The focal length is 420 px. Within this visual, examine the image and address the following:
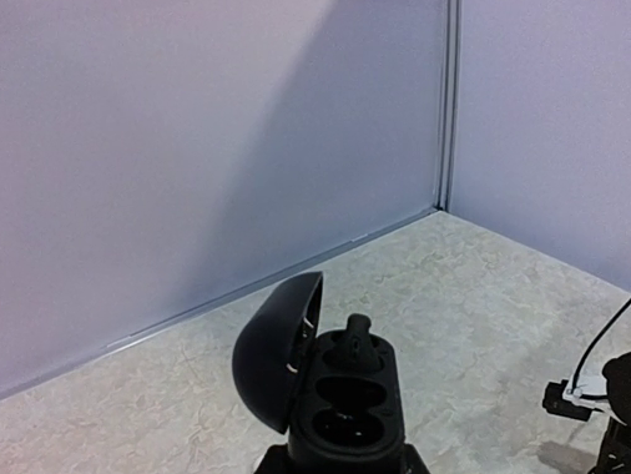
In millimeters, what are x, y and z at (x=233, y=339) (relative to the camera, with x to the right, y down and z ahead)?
(-123, 153, 616)

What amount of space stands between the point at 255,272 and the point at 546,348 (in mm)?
510

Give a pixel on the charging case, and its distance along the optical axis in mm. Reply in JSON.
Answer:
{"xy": [343, 413], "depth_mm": 81}

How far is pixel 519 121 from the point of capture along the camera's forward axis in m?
0.811

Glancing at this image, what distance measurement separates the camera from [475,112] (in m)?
0.894

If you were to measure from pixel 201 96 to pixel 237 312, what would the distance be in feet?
1.121

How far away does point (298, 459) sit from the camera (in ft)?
0.245

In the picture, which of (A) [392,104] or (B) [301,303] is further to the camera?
(A) [392,104]

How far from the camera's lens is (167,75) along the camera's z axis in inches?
21.44

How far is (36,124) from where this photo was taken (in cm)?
45.5

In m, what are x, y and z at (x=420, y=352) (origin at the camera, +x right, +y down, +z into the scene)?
(0.148, 0.163, 0.573)

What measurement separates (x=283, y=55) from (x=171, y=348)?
1.606ft

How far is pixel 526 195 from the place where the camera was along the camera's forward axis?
0.853m

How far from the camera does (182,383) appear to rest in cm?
53.8

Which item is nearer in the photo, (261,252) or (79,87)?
(79,87)

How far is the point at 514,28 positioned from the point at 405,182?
0.424 meters

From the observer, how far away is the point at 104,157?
530 mm

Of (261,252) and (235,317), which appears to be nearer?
(235,317)
